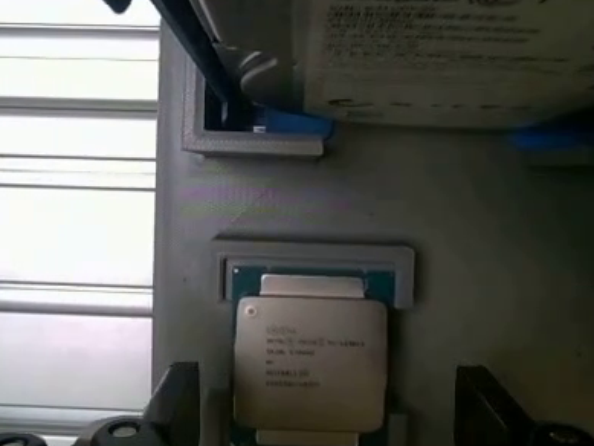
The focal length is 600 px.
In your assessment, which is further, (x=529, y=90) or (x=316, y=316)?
(x=316, y=316)

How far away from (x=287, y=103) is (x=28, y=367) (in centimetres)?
12.3

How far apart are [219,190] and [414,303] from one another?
0.07m

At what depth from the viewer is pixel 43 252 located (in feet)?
0.61

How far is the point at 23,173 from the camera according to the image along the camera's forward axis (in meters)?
0.19

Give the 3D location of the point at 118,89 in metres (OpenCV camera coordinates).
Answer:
(-0.055, -0.041, 0.182)

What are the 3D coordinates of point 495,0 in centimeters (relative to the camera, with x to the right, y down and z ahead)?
(2.1, -2.4, 6.5)

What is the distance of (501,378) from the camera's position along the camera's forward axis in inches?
7.11

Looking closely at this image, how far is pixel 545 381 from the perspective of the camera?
18.1cm

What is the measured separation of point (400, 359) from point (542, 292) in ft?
0.15

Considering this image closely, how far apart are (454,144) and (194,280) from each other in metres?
0.09

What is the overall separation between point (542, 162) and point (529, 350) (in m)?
0.06

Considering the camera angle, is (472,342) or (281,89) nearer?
(281,89)

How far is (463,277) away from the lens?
0.18 meters

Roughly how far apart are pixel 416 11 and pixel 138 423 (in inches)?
3.35

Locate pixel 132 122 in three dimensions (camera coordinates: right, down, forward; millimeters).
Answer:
(-51, -31, 183)

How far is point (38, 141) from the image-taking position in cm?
18.4

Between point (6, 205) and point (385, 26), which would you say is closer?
point (385, 26)

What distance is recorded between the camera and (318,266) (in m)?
0.17

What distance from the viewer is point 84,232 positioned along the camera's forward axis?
0.19 m

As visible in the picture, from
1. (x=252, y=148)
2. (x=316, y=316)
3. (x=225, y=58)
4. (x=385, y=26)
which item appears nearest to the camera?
(x=385, y=26)

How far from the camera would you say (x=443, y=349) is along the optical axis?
7.07 inches

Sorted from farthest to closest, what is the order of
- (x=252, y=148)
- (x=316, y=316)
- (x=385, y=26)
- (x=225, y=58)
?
(x=316, y=316) > (x=252, y=148) > (x=225, y=58) > (x=385, y=26)
